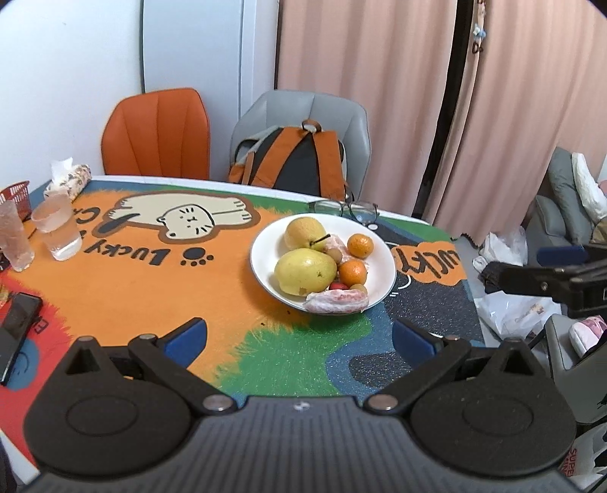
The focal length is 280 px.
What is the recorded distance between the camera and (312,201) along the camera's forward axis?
22.98 inches

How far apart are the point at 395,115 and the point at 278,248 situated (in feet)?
4.291

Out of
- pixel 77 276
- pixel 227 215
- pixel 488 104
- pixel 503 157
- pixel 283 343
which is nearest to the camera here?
pixel 283 343

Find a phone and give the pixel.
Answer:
[15, 326]

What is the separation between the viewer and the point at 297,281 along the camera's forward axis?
34.1 cm

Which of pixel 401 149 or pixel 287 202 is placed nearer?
pixel 287 202

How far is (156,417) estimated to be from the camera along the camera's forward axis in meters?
0.047

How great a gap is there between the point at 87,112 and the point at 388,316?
1174 mm

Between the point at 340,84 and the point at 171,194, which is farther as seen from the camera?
the point at 340,84

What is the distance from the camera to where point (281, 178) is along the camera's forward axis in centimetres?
78.2

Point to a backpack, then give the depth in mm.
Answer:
[292, 159], 795 mm

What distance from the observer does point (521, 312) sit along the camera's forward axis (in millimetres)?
1112

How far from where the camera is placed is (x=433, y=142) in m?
1.463

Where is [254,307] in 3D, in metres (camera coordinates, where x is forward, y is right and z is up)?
(0.363, -0.060, -0.072)

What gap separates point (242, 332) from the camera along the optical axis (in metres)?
0.332

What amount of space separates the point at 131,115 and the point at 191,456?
4.162 ft

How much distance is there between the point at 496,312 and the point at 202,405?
1.590 meters

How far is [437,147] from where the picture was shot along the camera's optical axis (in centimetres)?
148.0

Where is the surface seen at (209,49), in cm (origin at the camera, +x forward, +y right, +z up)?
(88.0, -36.8, 81.9)

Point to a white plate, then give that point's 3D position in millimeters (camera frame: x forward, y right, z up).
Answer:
(383,261), at (407, 124, -13)
